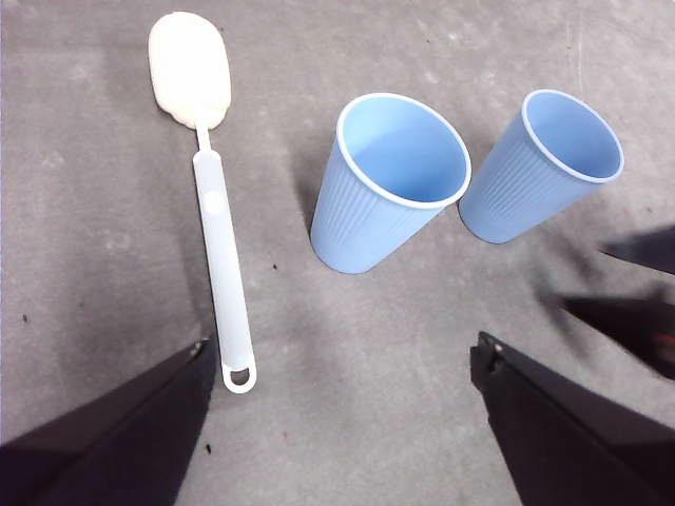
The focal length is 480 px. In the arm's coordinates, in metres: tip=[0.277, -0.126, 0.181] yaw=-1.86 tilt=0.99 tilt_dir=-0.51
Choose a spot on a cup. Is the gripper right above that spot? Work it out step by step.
Cup: at (399, 163)
Where the gripper would land: (251, 466)
Gap right in the image ≈ 0.070 m
Gap up in the image ≈ 0.181 m
Image right, in the arm's axes = (cos(yaw), sin(yaw)) = (cos(-1.86), sin(-1.86)) = (-0.285, -0.958)
Image up, in the arm's axes = (-sin(yaw), cos(yaw)) = (0.958, -0.285)
Move = gap right × image right + gap up × image up = 0.070 × (-0.285, -0.958) + 0.181 × (0.958, -0.285) = (0.153, -0.119) m
Target = tip + move = (0.277, -0.126) + (0.153, -0.119) = (0.430, -0.245) m
Distance to move = √(0.153² + (-0.119)²) = 0.194 m
Lined up (within 0.02 m)? 0.194 ≥ 0.02, so no
